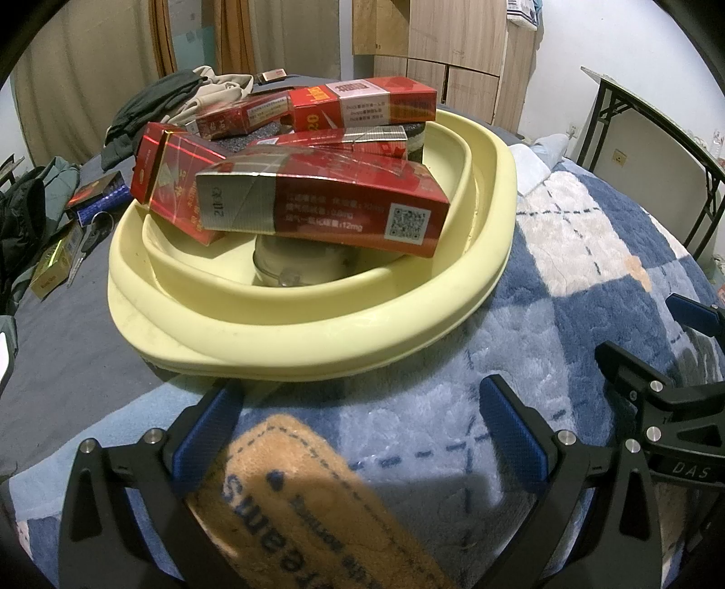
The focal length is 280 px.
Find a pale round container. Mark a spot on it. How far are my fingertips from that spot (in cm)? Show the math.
Where the fingertips would meet: at (358, 368), depth ≈ 13.1 cm
Pale round container: at (299, 267), depth ≈ 10.0 cm
Ahead = object depth - fingertip depth = 10.0 - 13.1 = -3.1 cm
Right of the fingertips ≈ -2.2 cm
Down from the fingertips ≈ -4.5 cm
Distance = √(ahead² + right² + down²) = √((-3.1)² + (-2.2)² + (-4.5)²) = 5.9 cm
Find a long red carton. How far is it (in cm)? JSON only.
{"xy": [326, 213], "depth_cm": 8.2}
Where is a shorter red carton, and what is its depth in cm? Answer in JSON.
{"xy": [172, 181], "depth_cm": 12.9}
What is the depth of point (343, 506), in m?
0.07
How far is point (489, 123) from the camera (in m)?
1.26
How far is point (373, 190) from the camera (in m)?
0.08
